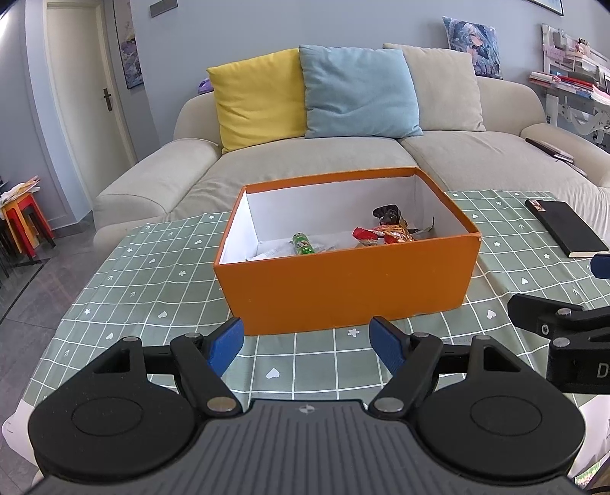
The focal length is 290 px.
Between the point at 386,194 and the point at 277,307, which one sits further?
the point at 386,194

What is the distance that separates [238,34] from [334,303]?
4.756 ft

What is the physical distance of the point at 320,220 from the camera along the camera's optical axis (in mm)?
492

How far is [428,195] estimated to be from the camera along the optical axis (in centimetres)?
41.0

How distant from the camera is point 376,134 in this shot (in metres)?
0.966

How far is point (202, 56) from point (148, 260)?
1.237 meters

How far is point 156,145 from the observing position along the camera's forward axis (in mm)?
2348

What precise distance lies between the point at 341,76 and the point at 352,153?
1.231 ft

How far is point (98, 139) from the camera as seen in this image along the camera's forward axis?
6.366ft

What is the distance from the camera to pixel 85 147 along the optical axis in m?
1.770

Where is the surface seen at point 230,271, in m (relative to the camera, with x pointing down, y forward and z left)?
(0.017, 0.284, 0.078)

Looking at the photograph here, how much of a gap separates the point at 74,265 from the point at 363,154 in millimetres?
1824

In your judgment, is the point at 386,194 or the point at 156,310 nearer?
the point at 156,310

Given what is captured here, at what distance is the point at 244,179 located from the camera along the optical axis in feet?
2.534

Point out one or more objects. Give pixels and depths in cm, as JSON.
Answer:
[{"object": "small green tube-shaped packet", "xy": [303, 244], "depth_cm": 40.9}, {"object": "green checked tablecloth", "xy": [153, 274], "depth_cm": 48.5}]

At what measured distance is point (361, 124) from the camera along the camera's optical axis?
3.131ft

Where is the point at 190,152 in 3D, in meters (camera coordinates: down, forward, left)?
(-0.407, 1.014, 0.461)

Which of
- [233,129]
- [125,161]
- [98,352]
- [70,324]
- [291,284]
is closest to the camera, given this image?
[291,284]
